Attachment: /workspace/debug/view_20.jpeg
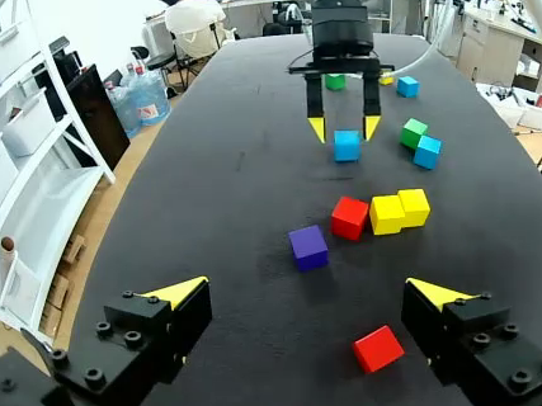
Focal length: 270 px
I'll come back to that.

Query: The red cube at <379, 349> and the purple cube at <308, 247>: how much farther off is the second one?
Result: by 70 mm
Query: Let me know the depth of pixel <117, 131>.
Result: Maybe 1702 mm.
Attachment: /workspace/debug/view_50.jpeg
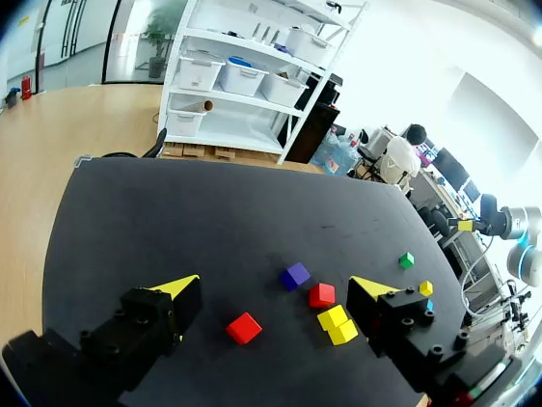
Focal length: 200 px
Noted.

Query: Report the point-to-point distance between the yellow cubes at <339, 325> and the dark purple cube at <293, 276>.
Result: It comes to 107 mm.
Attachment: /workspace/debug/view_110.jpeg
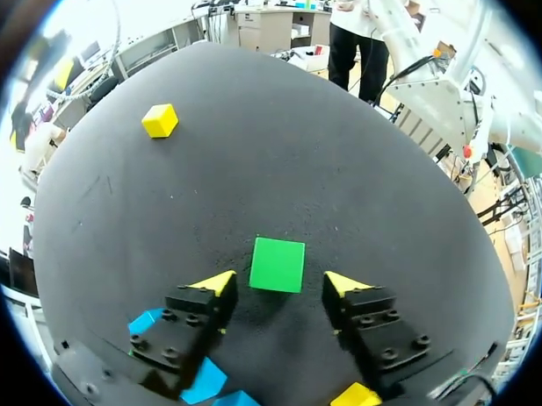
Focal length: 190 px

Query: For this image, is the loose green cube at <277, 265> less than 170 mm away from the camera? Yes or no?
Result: yes
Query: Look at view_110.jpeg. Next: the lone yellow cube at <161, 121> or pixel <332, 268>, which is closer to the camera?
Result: That's pixel <332, 268>.
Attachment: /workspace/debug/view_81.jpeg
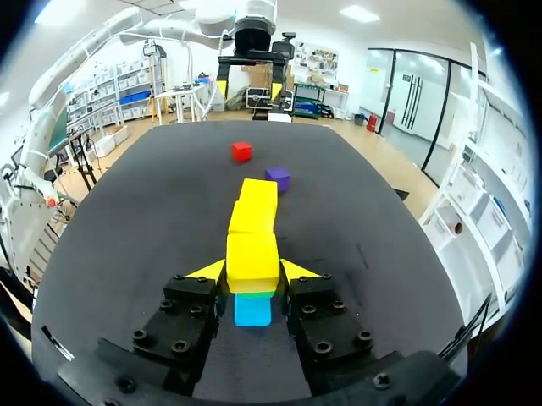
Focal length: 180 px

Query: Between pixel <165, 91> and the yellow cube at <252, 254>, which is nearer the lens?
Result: The nearer one is the yellow cube at <252, 254>.
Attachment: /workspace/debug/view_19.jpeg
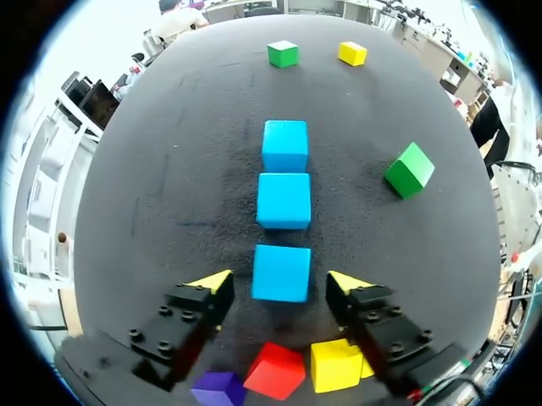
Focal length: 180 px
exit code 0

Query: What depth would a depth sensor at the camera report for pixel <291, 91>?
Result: Estimated at 169 mm.
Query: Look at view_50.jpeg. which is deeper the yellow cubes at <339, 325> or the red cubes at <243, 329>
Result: That would be the yellow cubes.
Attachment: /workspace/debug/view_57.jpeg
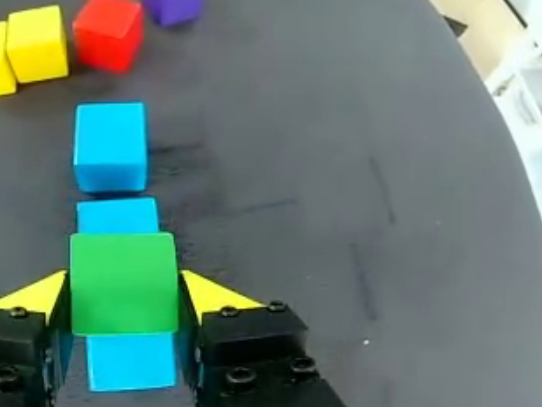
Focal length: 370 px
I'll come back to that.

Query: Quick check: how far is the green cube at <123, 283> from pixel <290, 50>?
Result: Close to 192 mm.
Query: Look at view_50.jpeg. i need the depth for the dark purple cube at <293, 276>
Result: Approximately 286 mm.
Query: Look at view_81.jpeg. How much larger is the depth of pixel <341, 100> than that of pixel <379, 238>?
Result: Around 3681 mm, I think.
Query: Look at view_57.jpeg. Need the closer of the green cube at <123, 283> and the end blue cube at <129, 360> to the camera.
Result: The green cube is closer to the camera.
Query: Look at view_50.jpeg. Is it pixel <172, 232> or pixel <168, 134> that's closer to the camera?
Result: Should be pixel <172, 232>.
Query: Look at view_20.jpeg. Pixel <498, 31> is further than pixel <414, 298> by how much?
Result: Looks like 975 mm.
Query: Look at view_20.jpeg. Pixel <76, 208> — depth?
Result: Pixel <76, 208> sits about 1292 mm away.
